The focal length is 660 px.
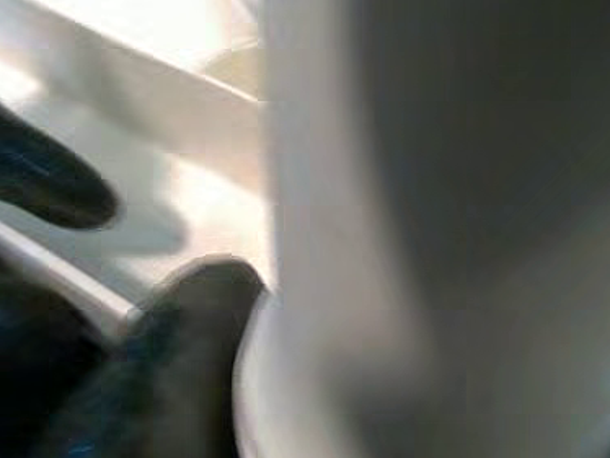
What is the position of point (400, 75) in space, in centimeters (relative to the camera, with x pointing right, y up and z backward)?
(0.8, 1.3, -5.6)

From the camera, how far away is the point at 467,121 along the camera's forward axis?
2.16 inches

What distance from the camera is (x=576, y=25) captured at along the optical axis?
4.9 cm

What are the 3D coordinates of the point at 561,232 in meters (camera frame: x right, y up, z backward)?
(0.023, 0.000, -0.059)

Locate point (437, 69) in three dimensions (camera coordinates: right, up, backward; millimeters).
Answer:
(11, 13, -54)

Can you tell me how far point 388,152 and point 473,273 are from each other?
1.4 centimetres

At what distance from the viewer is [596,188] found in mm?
57

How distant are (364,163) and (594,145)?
2.0 centimetres

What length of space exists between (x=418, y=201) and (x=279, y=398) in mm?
23

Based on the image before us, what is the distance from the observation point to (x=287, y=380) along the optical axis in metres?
0.07

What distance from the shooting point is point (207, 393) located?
0.212 ft

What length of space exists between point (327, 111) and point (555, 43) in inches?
0.84

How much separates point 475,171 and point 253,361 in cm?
3.0

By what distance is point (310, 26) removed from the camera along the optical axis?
0.06 m

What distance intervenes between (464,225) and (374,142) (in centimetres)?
1.1

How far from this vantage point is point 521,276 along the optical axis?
6.1 cm

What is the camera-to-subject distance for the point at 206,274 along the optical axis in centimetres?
8.4

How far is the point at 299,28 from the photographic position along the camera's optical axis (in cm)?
6.0
